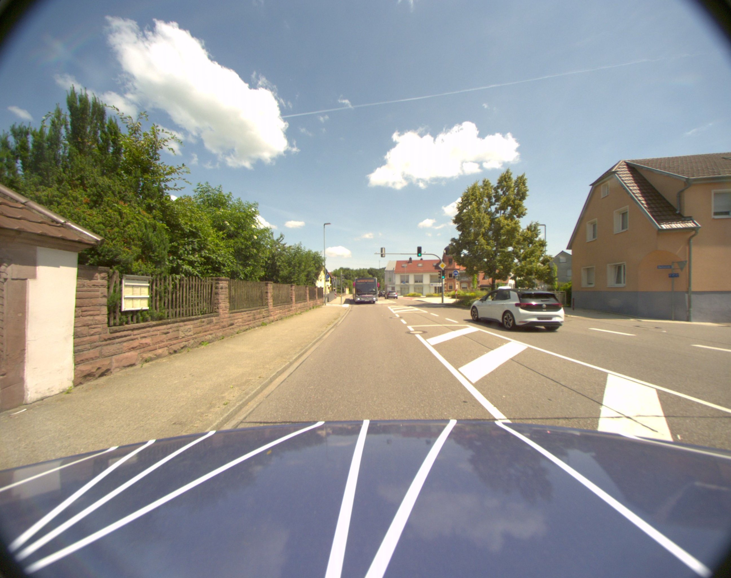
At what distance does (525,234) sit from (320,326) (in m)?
16.0

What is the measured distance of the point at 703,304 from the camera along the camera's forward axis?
42.0 feet

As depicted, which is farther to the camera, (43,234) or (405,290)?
(405,290)

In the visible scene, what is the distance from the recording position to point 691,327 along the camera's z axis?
12352 millimetres

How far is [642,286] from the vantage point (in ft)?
46.4

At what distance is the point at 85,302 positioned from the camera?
13.2 ft

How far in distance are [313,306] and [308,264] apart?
11.3ft

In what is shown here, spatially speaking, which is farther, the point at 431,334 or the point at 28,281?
the point at 431,334

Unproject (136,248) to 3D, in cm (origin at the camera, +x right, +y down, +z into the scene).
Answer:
(-450, -85, 502)

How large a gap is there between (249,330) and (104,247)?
206 inches

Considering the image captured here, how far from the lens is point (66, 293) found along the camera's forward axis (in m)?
3.75

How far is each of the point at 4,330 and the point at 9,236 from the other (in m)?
1.14

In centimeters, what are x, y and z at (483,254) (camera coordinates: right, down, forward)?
(904, -285, 1987)

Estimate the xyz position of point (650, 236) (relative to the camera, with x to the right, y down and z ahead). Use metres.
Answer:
(14.88, -2.91, 13.48)

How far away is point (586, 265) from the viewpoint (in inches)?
738

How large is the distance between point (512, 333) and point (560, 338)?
4.88 feet

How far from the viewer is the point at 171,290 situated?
5912 millimetres

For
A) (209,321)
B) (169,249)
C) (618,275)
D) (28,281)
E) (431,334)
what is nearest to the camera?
(28,281)

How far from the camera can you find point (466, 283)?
2502 inches

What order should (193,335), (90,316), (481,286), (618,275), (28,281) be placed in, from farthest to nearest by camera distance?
(481,286) > (618,275) > (193,335) > (90,316) > (28,281)

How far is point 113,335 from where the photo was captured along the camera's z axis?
15.3 feet

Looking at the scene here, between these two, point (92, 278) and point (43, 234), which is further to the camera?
point (92, 278)

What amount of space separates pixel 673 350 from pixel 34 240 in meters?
13.5
